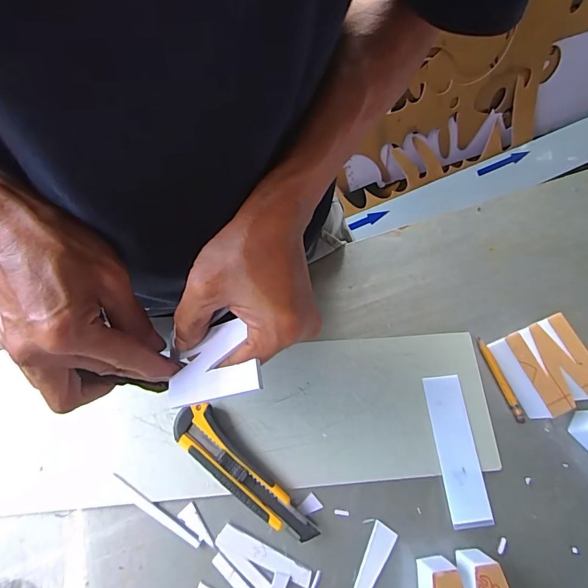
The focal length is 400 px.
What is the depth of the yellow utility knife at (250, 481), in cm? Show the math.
Opposite edges: (183, 408), (302, 541)
Real size parallel to the image plane ~ 16.8 cm
Apparent size = sqrt((302 - 183)**2 + (541 - 408)**2) = 178 px
Distance = focal length * real size / apparent size = 400 * 16.8 / 178 = 37.8 cm
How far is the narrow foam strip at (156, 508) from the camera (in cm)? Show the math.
Opposite edges: (115, 477), (200, 543)
Real size parallel to the image plane ~ 9.9 cm
Apparent size = sqrt((200 - 115)**2 + (543 - 477)**2) = 108 px
Distance = focal length * real size / apparent size = 400 * 9.9 / 108 = 36.7 cm
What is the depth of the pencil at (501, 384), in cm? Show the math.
Opposite edges: (478, 337), (523, 422)
Real size parallel to the image plane ~ 10.4 cm
Apparent size = sqrt((523 - 478)**2 + (422 - 337)**2) = 96 px
Distance = focal length * real size / apparent size = 400 * 10.4 / 96 = 43.3 cm
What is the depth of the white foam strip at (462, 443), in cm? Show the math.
Opposite edges: (438, 376), (474, 527)
Real size parallel to the image plane ~ 15.6 cm
Apparent size = sqrt((474 - 438)**2 + (527 - 376)**2) = 155 px
Distance = focal length * real size / apparent size = 400 * 15.6 / 155 = 40.3 cm
